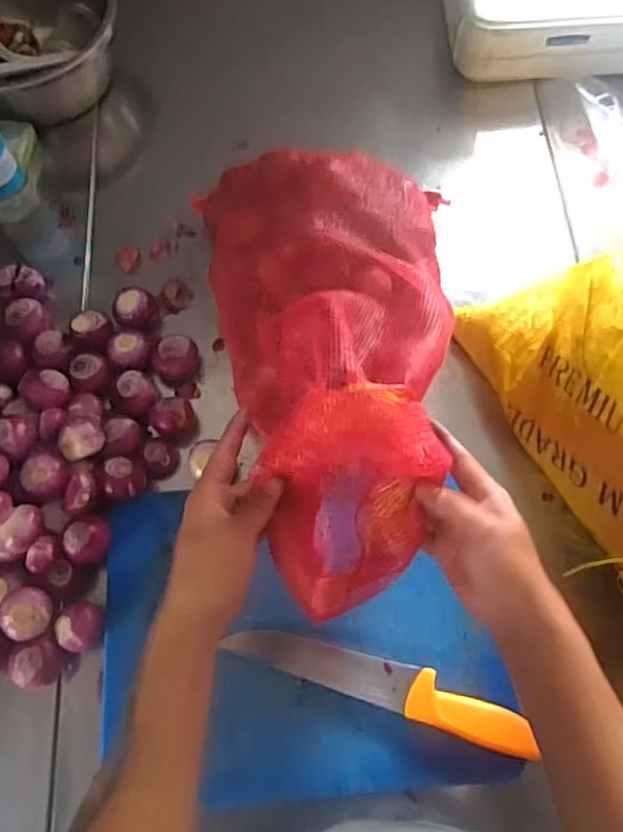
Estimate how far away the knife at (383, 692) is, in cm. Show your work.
Opposite edges: (229, 635), (539, 753)
Real size across the view ≈ 32.5 cm
Apparent size = √((539 - 229)² + (753 - 635)²) = 332 px
Focal length ≈ 630 px
Distance = focal length · real size / apparent size = 630 · 32.5 / 332 = 61.7 cm
